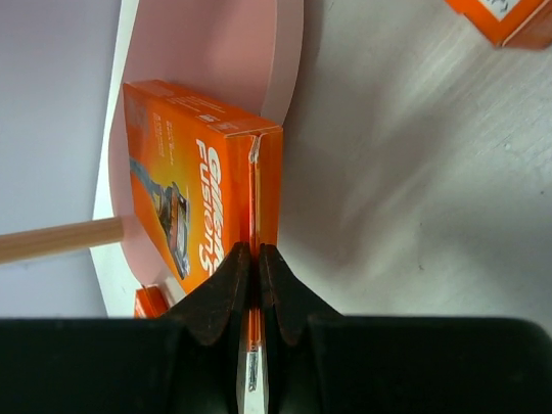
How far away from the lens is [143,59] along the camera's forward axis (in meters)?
0.310

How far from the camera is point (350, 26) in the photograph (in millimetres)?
172

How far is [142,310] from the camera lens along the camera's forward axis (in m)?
0.444

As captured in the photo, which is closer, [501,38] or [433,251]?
[501,38]

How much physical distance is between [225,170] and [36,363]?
0.113 metres

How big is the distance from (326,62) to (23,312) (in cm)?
81.2

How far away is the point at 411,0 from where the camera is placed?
0.481 feet

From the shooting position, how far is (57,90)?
1.660ft

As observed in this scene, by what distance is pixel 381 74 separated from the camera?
0.535ft

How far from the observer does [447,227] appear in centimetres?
15.0

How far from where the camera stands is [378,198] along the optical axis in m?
0.175

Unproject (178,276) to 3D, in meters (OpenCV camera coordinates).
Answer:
(-0.054, 0.038, 0.220)

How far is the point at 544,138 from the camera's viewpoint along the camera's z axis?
0.393ft

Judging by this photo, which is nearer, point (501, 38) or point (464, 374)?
point (464, 374)

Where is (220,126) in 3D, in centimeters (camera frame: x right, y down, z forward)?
(-2.0, -3.0, 14.6)

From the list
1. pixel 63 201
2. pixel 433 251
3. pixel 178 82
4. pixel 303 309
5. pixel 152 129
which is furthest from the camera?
pixel 63 201

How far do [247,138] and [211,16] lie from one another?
11.1 centimetres

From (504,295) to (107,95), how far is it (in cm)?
55.1

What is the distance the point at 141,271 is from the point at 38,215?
0.395m

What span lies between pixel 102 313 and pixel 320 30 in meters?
0.794

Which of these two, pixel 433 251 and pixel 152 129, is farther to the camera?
pixel 152 129

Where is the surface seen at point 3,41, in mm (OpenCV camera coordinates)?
(-303, -184, 425)

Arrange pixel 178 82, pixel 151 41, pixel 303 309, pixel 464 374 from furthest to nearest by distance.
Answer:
1. pixel 151 41
2. pixel 178 82
3. pixel 303 309
4. pixel 464 374
